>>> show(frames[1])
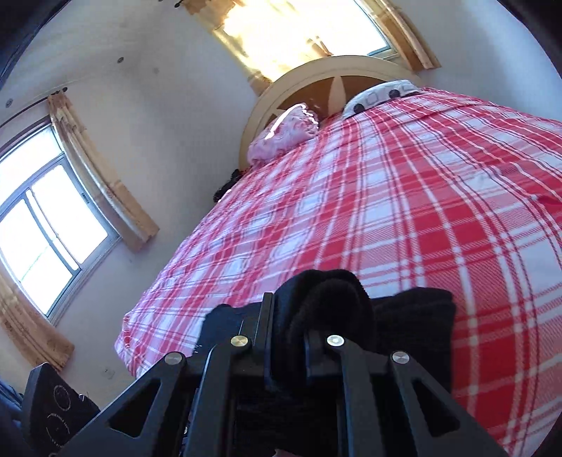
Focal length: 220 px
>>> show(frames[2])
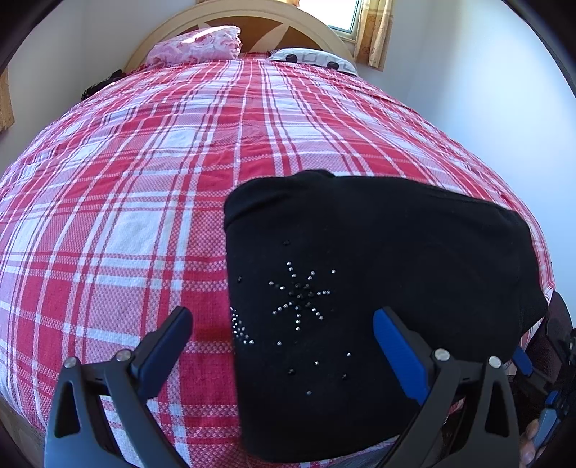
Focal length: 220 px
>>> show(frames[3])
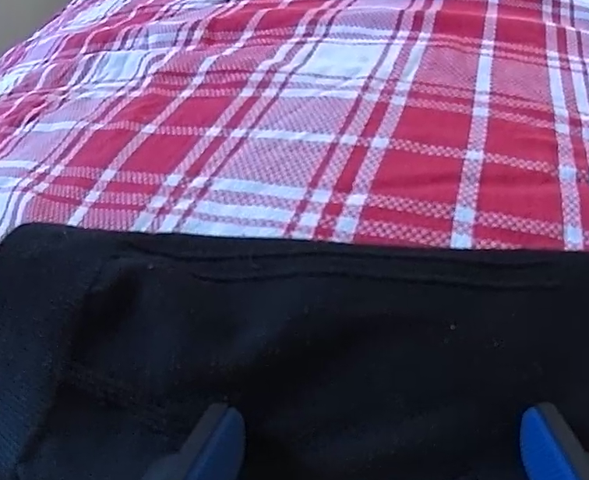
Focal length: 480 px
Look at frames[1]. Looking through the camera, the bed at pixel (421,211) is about 23.0 cm away.
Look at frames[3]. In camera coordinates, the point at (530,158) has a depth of 18.4 cm.
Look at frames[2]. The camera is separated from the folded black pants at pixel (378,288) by 10.5 cm.
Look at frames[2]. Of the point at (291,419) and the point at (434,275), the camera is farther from the point at (434,275).
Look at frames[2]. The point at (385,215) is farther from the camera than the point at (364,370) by 3.6 cm.
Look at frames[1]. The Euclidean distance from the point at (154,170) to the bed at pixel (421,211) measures 221.1 cm.
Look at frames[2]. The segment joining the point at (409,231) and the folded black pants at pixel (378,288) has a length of 4.3 cm.
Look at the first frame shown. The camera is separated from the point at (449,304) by 12.1 cm.
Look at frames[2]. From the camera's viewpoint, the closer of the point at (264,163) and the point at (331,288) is the point at (331,288).
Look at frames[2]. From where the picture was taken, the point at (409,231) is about 11.8 cm away.
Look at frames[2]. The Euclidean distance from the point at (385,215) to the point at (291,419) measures 12.1 cm.
